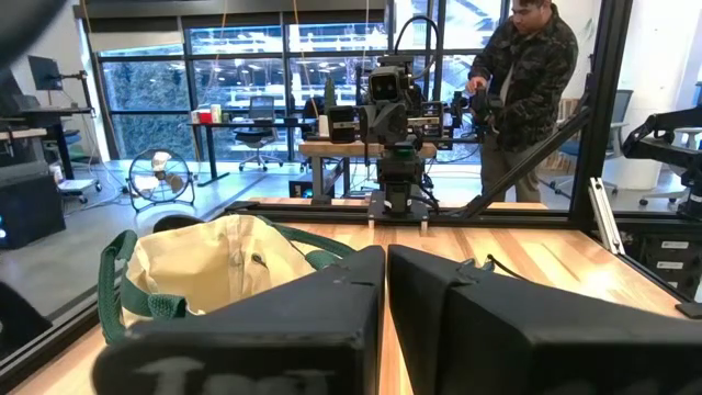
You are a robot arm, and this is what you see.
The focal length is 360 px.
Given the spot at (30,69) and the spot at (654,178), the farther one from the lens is the spot at (30,69).
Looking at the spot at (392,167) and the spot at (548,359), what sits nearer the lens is the spot at (548,359).
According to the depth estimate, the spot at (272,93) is 450 cm from the camera.
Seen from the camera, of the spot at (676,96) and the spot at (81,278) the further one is the spot at (676,96).
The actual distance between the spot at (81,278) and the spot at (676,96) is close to 504 cm.
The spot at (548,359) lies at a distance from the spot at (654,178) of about 414 cm.
